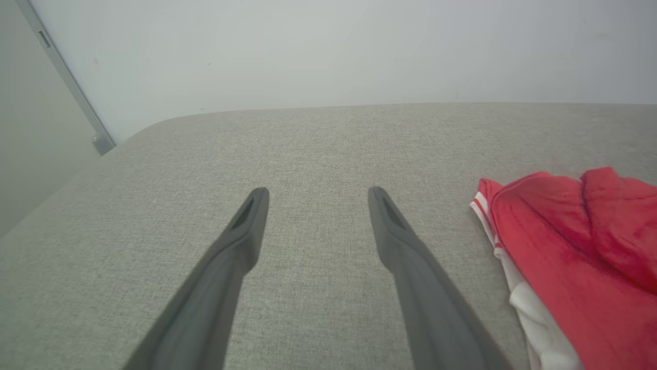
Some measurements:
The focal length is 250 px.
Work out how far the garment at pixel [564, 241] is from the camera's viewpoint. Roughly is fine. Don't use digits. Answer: one hundred fifty-two millimetres
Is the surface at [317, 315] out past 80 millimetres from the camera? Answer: yes
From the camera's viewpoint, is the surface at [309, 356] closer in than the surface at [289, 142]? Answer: yes
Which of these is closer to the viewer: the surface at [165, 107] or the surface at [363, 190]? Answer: the surface at [363, 190]
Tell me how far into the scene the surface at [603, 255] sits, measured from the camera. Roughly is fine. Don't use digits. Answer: one hundred thirty-eight millimetres
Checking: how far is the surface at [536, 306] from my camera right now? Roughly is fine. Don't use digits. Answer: one hundred forty-nine millimetres
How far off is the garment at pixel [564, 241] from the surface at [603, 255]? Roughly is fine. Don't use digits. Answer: twenty millimetres
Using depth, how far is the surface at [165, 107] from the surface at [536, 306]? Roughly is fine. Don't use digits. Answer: eight hundred thirty-two millimetres
